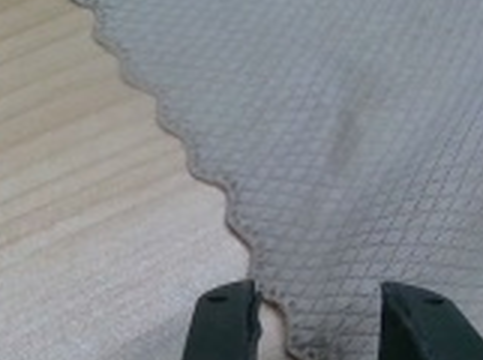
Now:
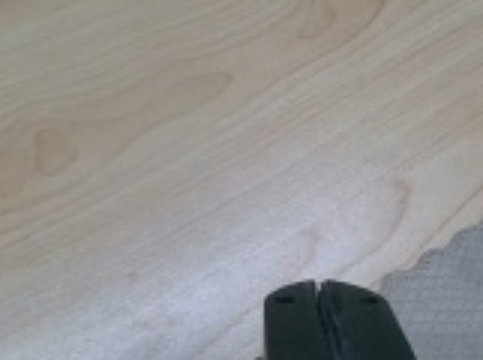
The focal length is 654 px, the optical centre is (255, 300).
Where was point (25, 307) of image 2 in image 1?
out of view
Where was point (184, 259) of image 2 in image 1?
out of view
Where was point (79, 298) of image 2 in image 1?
out of view
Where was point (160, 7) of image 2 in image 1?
out of view
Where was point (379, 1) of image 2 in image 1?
out of view
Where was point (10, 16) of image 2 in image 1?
out of view
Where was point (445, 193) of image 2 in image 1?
out of view
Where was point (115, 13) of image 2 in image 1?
out of view
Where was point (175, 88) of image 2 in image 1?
out of view
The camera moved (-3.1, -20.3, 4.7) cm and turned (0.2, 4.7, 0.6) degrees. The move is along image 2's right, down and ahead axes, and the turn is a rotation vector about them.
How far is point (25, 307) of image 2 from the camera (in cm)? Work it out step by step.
Match in image 1: out of view, so can't triangulate
Estimated depth ≈ 15.6 cm
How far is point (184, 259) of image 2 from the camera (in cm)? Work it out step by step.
Match in image 1: out of view, so can't triangulate
Estimated depth ≈ 16.8 cm
